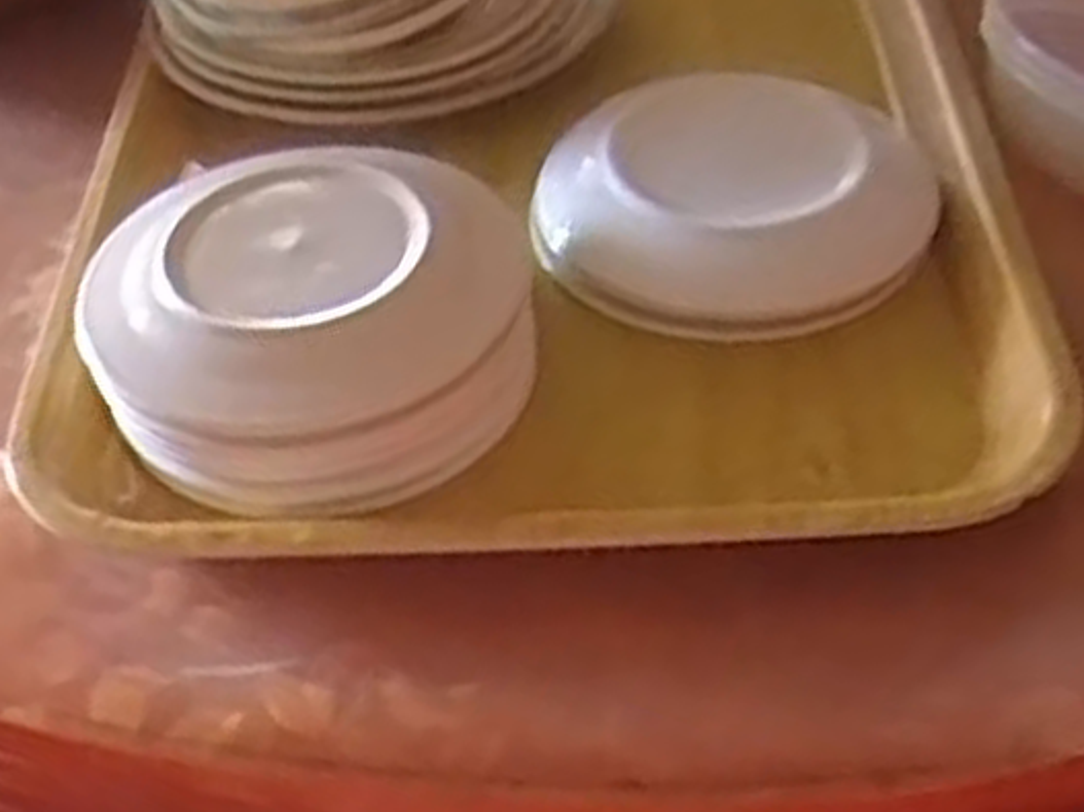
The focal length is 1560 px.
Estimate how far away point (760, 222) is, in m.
0.550
